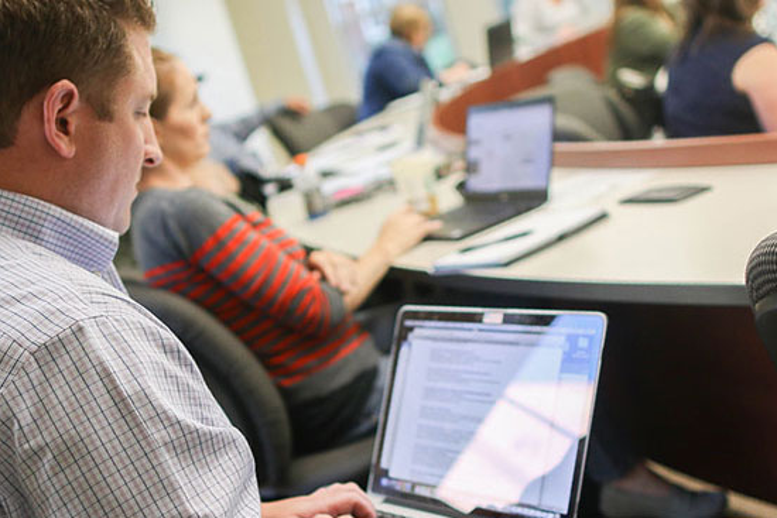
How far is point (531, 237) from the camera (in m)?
1.745
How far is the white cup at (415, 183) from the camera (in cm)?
234.0
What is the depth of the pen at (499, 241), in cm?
181.0
